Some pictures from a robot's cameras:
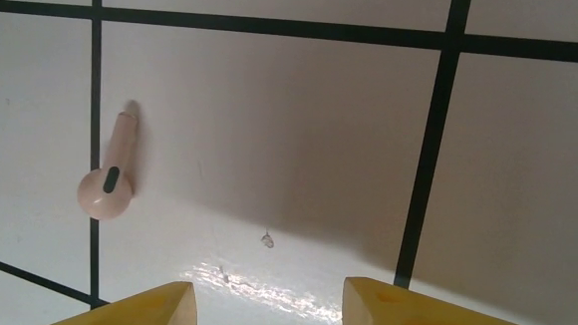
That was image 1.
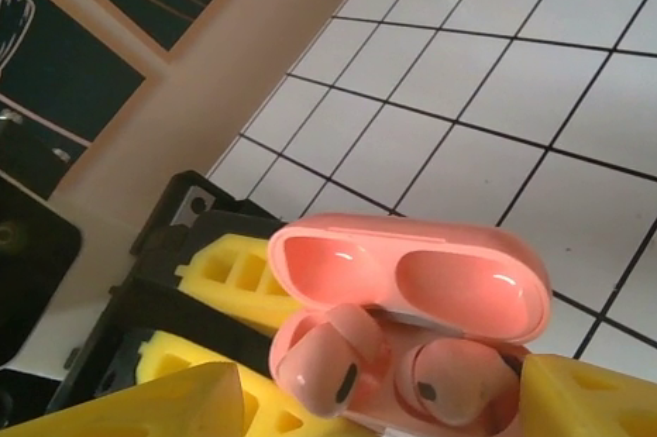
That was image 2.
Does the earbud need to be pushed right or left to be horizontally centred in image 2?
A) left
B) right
A)
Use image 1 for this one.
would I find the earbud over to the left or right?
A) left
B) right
A)
